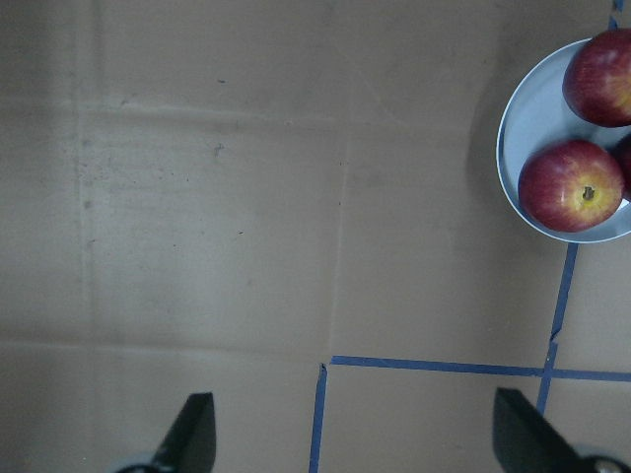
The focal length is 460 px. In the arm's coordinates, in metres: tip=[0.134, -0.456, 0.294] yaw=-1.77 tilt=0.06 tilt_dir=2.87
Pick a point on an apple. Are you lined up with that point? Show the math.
Apple: at (570, 186)
Spot straight below the gripper: (332, 250)
Gap right in the image ≈ 0.192 m
Gap up in the image ≈ 0.064 m
Image right, in the arm's axes = (cos(yaw), sin(yaw)) = (cos(-1.77), sin(-1.77)) = (-0.198, -0.980)
Image up, in the arm's axes = (-sin(yaw), cos(yaw)) = (0.980, -0.198)
Move = gap right · image right + gap up · image up = 0.192 · (-0.198, -0.980) + 0.064 · (0.980, -0.198) = (0.025, -0.201) m
Goal = tip + move = (0.134, -0.456) + (0.025, -0.201) = (0.159, -0.657) m
Length of the move = √(0.025² + (-0.201)²) = 0.203 m
Lined up (within 0.02 m)? 0.203 ≥ 0.02, so no
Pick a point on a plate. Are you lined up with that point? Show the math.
Plate: at (537, 118)
Spot straight below the gripper: (332, 250)
Gap right in the image ≈ 0.191 m
Gap up in the image ≈ 0.124 m
Image right, in the arm's axes = (cos(yaw), sin(yaw)) = (cos(-1.77), sin(-1.77)) = (-0.198, -0.980)
Image up, in the arm's axes = (-sin(yaw), cos(yaw)) = (0.980, -0.198)
Move = gap right · image right + gap up · image up = 0.191 · (-0.198, -0.980) + 0.124 · (0.980, -0.198) = (0.084, -0.212) m
Goal = tip + move = (0.134, -0.456) + (0.084, -0.212) = (0.218, -0.668) m
Length of the move = √(0.084² + (-0.212)²) = 0.228 m
Lined up (within 0.02 m)? 0.228 ≥ 0.02, so no
